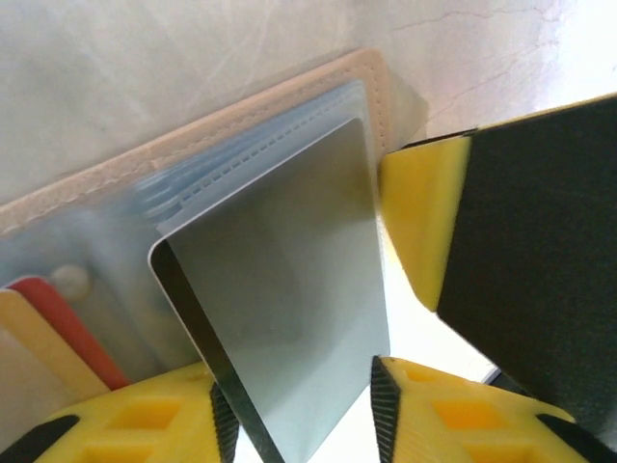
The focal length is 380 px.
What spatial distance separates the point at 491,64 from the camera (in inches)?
4.68

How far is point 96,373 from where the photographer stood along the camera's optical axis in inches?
2.85

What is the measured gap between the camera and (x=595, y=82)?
0.172 metres

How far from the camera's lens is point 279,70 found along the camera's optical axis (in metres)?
0.076

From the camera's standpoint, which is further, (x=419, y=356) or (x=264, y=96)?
(x=419, y=356)

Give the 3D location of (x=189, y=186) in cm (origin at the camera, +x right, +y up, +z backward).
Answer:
(-2.1, 0.9, -7.1)

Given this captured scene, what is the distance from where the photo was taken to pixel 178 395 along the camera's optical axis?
0.226 ft

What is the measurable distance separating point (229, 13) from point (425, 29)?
0.181 feet

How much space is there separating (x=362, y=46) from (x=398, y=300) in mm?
85

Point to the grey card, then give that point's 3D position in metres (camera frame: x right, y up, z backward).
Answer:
[289, 309], at (-0.003, -0.018, -0.090)

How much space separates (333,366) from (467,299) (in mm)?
52

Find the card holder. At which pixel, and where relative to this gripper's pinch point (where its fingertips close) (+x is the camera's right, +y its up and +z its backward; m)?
(193, 135), offset (-0.021, 0.053, 0.023)

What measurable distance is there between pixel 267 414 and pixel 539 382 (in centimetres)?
6.1

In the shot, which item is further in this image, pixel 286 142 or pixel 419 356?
pixel 419 356

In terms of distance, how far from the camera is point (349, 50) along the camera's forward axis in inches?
3.34

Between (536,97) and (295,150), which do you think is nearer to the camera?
(295,150)

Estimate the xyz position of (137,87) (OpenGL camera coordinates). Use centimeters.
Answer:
(-2.7, 2.4, -6.2)

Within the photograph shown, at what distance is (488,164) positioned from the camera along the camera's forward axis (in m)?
0.061

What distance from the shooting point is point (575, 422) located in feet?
0.198
